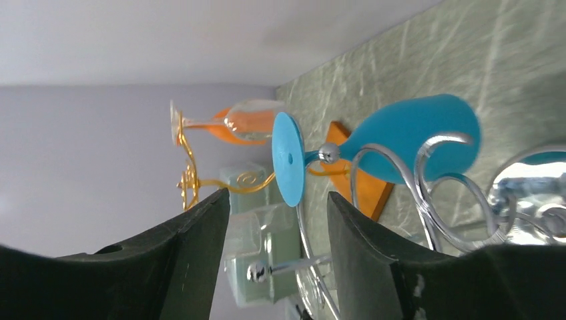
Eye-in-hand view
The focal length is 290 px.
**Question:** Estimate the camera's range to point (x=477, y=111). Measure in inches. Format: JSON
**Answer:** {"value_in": 13.8}

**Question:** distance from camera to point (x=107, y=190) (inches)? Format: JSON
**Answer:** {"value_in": 35.3}

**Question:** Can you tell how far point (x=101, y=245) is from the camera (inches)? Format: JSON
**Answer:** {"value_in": 35.7}

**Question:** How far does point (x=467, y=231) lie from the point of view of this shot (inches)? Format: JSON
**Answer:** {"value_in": 14.7}

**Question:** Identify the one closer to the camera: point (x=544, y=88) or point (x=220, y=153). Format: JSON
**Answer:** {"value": "point (x=544, y=88)"}

